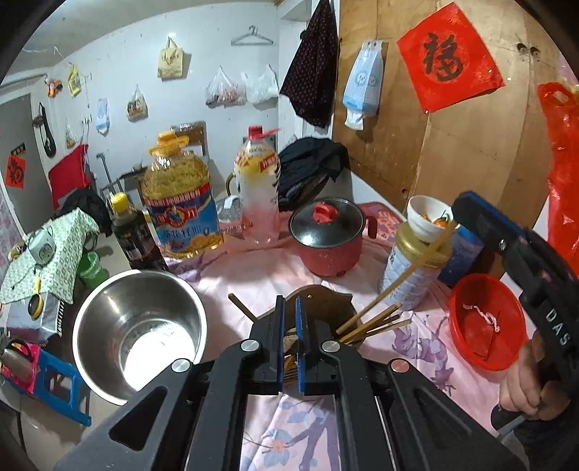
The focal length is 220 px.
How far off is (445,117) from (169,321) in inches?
35.88

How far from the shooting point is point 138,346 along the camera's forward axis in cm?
35.7

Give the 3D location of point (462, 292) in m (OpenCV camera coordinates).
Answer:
(0.422, 0.112, 0.419)

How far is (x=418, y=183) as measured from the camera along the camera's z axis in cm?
66.6

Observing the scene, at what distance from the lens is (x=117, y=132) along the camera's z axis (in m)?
1.603

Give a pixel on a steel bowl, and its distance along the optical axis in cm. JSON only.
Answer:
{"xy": [139, 332], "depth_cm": 37.9}

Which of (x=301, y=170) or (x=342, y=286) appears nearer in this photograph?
(x=342, y=286)

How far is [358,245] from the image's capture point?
1.568 feet

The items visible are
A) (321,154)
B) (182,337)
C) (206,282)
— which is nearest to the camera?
(182,337)

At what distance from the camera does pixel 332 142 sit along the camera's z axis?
1018 millimetres

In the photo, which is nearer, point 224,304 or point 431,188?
point 224,304

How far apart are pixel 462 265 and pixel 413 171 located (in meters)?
0.389

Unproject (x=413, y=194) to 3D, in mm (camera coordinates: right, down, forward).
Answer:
(443, -187, 703)

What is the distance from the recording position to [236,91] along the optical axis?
1.797m

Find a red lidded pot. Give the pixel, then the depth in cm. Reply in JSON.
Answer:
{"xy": [328, 236], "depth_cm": 44.9}

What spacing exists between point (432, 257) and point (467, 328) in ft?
0.841

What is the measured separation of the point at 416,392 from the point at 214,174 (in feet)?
8.764

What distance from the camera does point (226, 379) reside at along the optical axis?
0.060m

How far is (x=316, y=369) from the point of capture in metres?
0.071

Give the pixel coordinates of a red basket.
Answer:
(487, 322)

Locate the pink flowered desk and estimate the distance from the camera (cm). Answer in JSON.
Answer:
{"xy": [232, 283], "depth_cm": 51.5}
